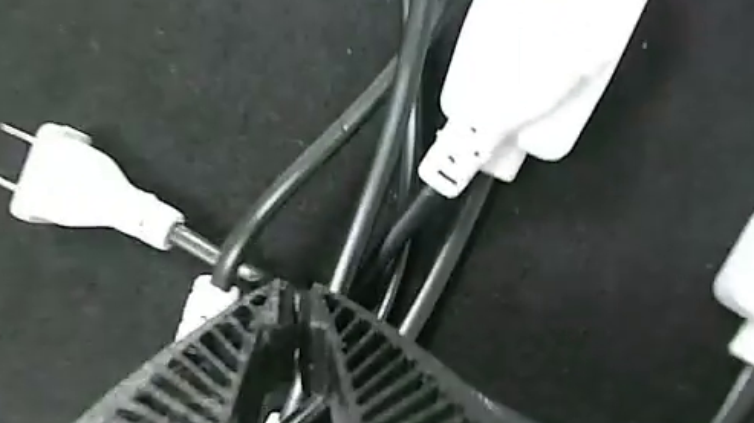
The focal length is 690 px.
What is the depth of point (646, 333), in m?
0.142
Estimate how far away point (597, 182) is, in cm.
14.7
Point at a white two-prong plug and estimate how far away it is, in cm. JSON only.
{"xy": [69, 185], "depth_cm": 16.9}
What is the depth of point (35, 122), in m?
0.179
